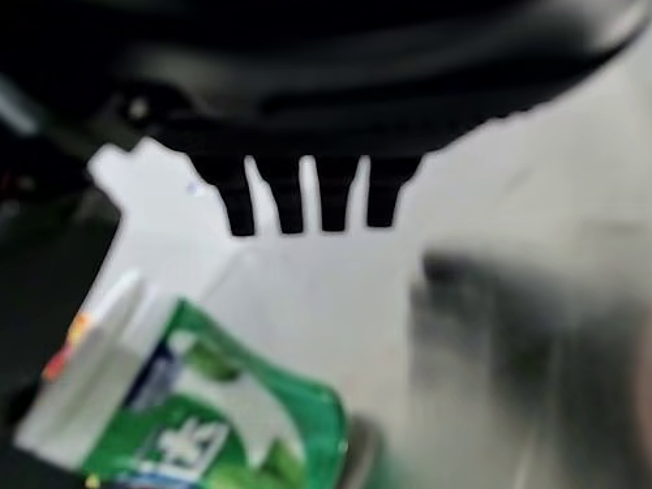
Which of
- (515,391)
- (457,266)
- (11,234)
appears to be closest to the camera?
(11,234)

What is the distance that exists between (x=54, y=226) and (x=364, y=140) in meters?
0.056

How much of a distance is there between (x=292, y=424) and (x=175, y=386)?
3.6 cm

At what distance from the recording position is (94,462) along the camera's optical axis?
0.342ft

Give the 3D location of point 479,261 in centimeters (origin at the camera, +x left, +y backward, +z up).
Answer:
(-5.4, -13.8, -0.6)

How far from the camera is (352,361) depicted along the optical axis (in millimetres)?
157

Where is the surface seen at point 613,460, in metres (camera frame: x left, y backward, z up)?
(-0.069, -0.095, -0.052)

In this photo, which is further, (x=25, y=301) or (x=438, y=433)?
(x=438, y=433)

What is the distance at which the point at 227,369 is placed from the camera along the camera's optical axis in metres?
0.119

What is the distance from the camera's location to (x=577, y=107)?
138 millimetres

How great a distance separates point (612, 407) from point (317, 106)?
0.104 m

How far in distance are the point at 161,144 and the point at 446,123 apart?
5.3 centimetres

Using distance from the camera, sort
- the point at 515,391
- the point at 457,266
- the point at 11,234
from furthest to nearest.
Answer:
the point at 457,266 → the point at 515,391 → the point at 11,234

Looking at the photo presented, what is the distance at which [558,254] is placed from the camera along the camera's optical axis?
11.9 cm

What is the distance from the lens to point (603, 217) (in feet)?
0.376

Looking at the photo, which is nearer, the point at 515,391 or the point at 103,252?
the point at 103,252

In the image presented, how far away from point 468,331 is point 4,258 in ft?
0.396

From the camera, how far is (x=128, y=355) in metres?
0.105

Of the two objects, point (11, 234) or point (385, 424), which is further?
point (385, 424)

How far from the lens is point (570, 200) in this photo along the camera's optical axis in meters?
0.124

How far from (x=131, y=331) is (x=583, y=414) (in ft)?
0.395

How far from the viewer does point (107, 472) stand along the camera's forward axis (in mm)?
107

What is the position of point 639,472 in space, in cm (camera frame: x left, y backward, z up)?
(-7.3, -9.1, -5.3)
